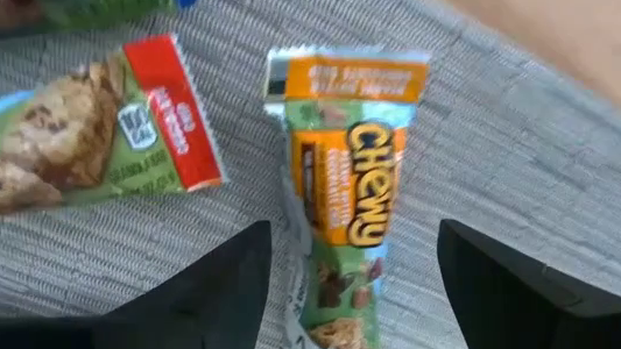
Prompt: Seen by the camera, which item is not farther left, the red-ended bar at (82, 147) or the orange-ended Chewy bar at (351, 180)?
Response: the orange-ended Chewy bar

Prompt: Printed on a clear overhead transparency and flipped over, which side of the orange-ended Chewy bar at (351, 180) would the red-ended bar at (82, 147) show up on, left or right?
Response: right

